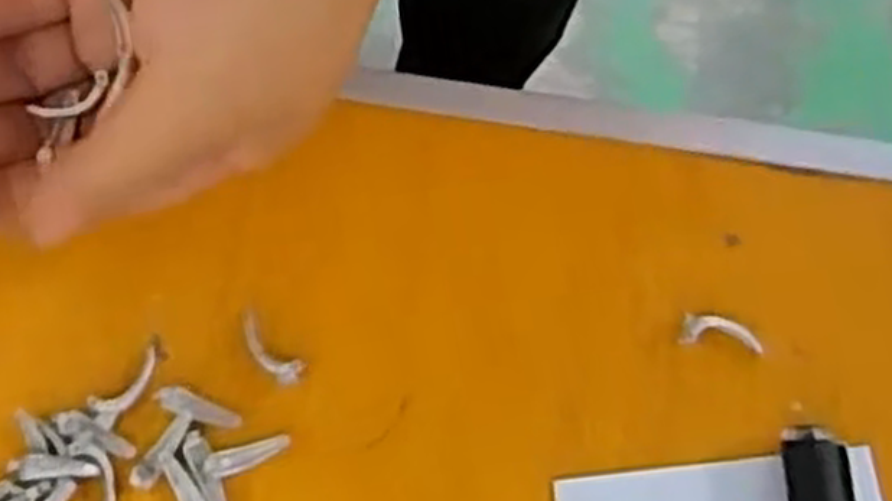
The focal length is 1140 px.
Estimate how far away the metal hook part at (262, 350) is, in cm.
27.1
